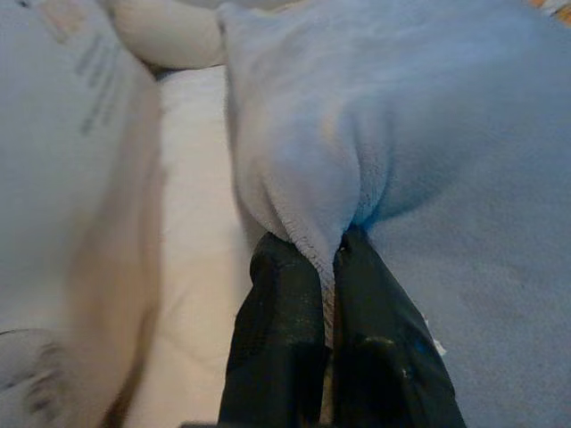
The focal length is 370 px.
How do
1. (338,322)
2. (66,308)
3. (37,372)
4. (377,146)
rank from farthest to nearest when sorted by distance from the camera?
(66,308) → (37,372) → (377,146) → (338,322)

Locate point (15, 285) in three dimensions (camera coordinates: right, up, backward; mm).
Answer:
(-152, -39, -204)

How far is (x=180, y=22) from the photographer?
0.874 meters

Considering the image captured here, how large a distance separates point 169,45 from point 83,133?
608mm

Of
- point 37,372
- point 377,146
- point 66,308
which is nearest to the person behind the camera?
point 377,146

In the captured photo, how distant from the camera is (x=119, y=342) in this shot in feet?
0.899

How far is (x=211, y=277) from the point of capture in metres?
0.364

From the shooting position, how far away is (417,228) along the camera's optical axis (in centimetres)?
9.9

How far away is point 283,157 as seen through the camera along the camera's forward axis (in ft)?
0.281

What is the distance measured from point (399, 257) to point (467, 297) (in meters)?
0.018

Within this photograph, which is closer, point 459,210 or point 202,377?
point 459,210

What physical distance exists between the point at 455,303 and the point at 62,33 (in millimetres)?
537

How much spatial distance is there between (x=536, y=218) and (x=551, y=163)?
0.016m

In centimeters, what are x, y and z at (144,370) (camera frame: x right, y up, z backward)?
(-11.5, -12.4, -29.4)

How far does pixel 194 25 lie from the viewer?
0.886 metres

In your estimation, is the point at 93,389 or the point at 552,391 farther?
the point at 93,389

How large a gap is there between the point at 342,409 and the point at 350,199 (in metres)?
0.043

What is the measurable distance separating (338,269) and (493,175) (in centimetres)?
6.2

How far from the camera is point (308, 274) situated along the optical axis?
2.70 inches

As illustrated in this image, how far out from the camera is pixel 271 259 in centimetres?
7.1

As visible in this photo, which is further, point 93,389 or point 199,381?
point 199,381

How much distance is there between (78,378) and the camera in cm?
21.7

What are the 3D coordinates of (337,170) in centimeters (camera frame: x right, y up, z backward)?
(1.2, 1.1, -8.5)
